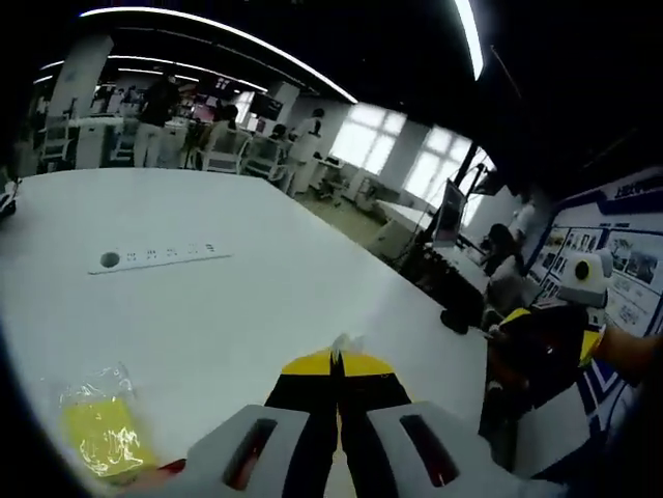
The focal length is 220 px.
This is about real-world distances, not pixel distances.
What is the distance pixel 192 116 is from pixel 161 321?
3.41 m

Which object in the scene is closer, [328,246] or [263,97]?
[328,246]

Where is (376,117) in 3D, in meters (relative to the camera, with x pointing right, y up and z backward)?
(1.036, 3.330, -4.783)

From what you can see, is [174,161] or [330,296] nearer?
[330,296]

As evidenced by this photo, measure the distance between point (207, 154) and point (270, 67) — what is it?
13.715 feet

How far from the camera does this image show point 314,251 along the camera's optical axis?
1.899 feet

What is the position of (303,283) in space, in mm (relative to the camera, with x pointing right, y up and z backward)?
(-66, -69, -434)

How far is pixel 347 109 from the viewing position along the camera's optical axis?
5117 mm

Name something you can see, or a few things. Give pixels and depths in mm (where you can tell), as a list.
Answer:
- white power strip [155, 256]: 294 mm
- table [259, 311]: 319 mm
- clear bag [99, 430]

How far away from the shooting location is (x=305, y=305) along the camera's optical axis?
38.0 centimetres

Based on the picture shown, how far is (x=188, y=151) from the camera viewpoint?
2534 mm

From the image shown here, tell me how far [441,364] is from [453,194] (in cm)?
61.3

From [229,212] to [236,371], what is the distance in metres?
0.47

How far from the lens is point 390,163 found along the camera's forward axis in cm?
476.4

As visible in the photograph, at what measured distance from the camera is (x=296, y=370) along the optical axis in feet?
0.28

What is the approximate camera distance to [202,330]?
238mm

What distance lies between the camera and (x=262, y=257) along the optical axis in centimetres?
45.1

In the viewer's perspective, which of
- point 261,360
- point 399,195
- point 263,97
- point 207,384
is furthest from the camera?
point 399,195
